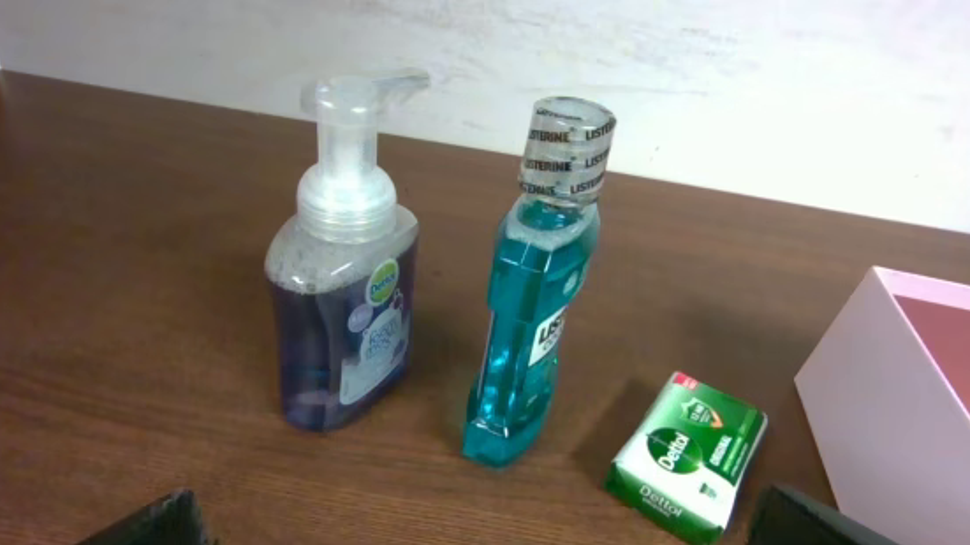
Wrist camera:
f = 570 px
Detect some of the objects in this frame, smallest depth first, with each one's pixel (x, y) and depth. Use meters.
- blue mouthwash bottle: [546, 241]; 0.212 m
- soap dispenser bottle: [340, 271]; 0.237 m

